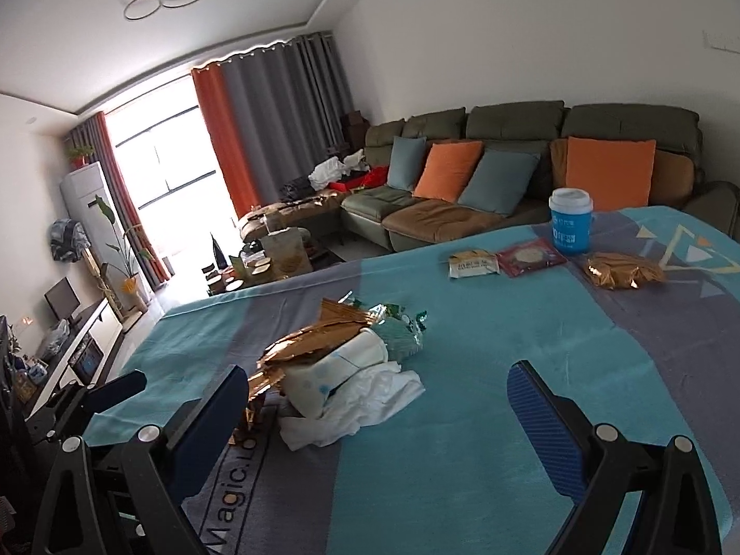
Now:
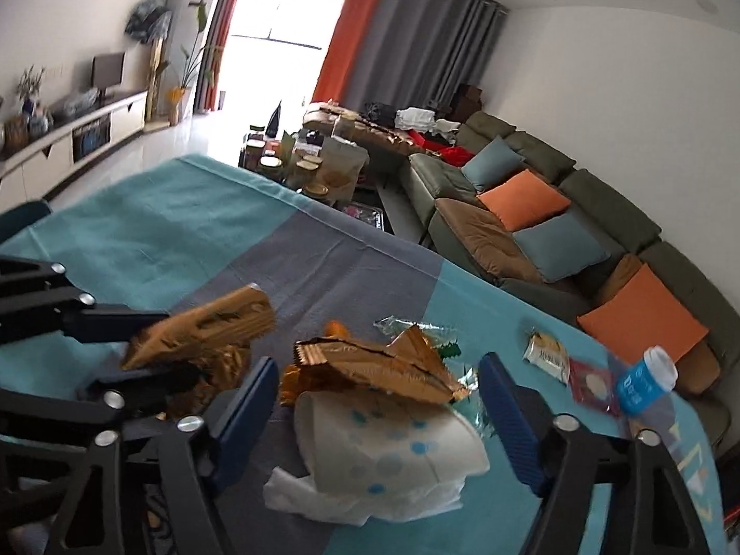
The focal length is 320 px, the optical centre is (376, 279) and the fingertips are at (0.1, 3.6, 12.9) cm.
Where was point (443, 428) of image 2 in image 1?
[352, 340]
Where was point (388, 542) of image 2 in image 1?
[381, 435]
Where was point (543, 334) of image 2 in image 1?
[459, 253]
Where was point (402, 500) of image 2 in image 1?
[359, 397]
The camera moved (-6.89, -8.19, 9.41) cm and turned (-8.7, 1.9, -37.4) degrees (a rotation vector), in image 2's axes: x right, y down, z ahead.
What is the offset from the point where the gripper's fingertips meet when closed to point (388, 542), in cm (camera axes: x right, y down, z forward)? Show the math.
In image 1: (381, 435)
Lens distortion: too large to triangulate
Depth ≈ 12.8 cm
Right of the camera ≈ 0.6 cm
Down from the camera ≈ 14.2 cm
Offset = (right, down, depth) − fingertips = (0.6, 14.2, 12.8) − (0.1, 3.6, 12.9) = (0.5, 10.6, -0.1) cm
Between the fingers? no
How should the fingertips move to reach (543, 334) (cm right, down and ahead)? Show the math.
In image 1: (459, 253)
Lens distortion: too large to triangulate
Depth ≈ 30.9 cm
Right of the camera ≈ 18.1 cm
Down from the camera ≈ 6.0 cm
Offset = (right, down, depth) − fingertips = (18.1, 6.0, 30.9) − (0.1, 3.6, 12.9) = (18.0, 2.4, 18.0) cm
Between the fingers? no
